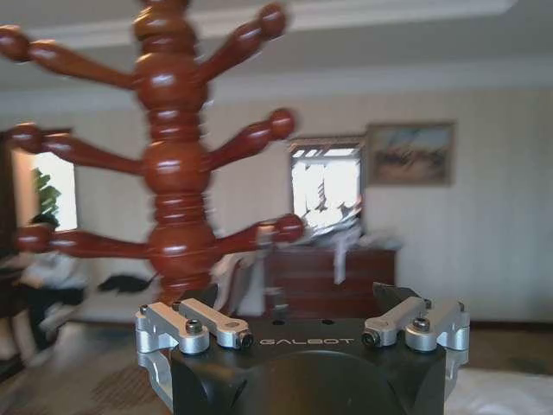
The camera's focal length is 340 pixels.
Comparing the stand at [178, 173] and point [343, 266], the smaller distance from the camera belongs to the stand at [178, 173].
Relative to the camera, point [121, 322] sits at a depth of 3.0 metres.
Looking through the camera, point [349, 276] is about 2.9 metres away.
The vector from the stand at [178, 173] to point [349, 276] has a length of 2.7 metres.
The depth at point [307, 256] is 3.0 metres.
